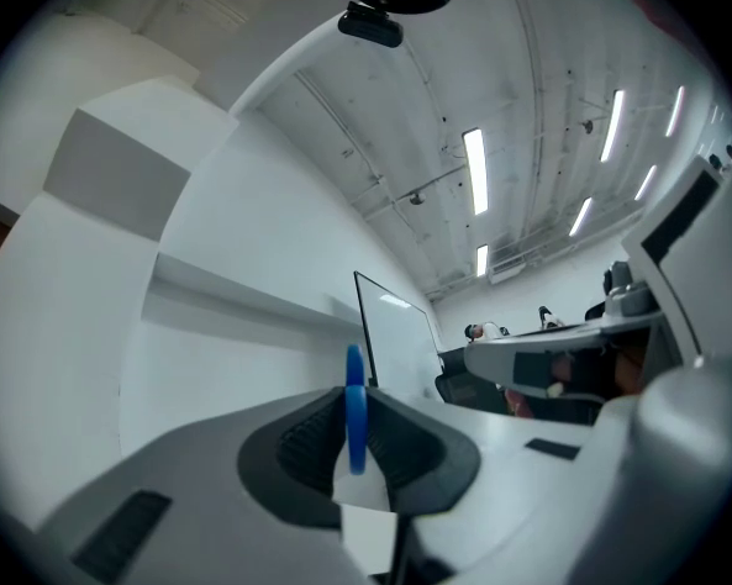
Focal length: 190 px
In terms of distance to the camera, between the point at 296,285 and the point at 369,137 the larger belongs to the point at 369,137.
In this photo, of the point at 504,410 and the point at 407,235, the more distant one is the point at 407,235.
Between the point at 222,161 and the point at 231,407, the more distant from the lens is the point at 222,161.
In camera coordinates, the point at 442,275 has a depth of 4463 mm.
The distance separating the point at 442,275 and the point at 369,137 is roughly 3578 mm.
The direct distance between the point at 231,407 and the point at 296,285 works out to 537 mm.
